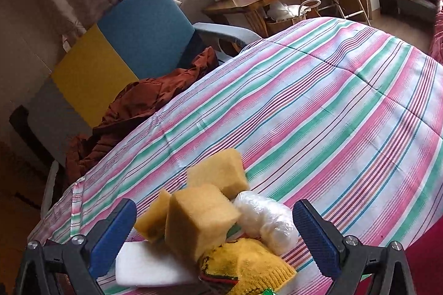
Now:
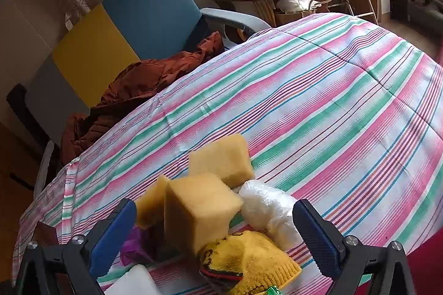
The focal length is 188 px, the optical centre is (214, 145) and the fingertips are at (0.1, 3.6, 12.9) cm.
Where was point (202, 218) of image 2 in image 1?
[204, 227]
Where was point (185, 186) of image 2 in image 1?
[188, 197]
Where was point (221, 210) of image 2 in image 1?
[222, 219]
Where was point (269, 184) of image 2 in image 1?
[262, 194]
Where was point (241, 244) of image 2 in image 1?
[235, 250]
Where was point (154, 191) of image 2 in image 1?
[158, 205]
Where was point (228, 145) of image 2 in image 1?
[222, 160]
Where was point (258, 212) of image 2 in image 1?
[250, 220]
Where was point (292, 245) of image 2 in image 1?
[286, 249]
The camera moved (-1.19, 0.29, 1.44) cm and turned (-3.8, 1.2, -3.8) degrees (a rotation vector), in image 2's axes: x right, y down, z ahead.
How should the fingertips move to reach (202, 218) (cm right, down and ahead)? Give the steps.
Match in image 1: (204, 227)
Lens distortion: too large to triangulate
Estimated depth ≈ 12.7 cm
Right of the camera ≈ -0.9 cm
Down from the camera ≈ 5.2 cm
Offset = (right, down, depth) - fingertips = (-0.9, 5.2, 12.7) - (0.1, 3.6, 12.9) = (-1.0, 1.6, -0.2) cm
Between the fingers? maybe
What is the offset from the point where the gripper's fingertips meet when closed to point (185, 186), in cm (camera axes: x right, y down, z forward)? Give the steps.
Match in image 1: (188, 197)
Lens distortion: small
Without the rotation = (188, 197) rotated by (3.8, -1.2, 3.8) degrees = (181, 182)
Parallax in x = 181 - 185 = -4 px, too small to triangulate
Estimated depth ≈ 14.1 cm
Right of the camera = (x - centre x) × depth / focal length = (185 - 214) × 14.1 / 188 = -2.2 cm
Down from the camera = (y - centre y) × depth / focal length = (186 - 145) × 14.1 / 188 = 3.1 cm
Offset = (right, down, depth) - fingertips = (-2.2, 3.1, 14.1) - (0.1, 3.6, 12.9) = (-2.3, -0.5, 1.2) cm
Between the fingers? maybe
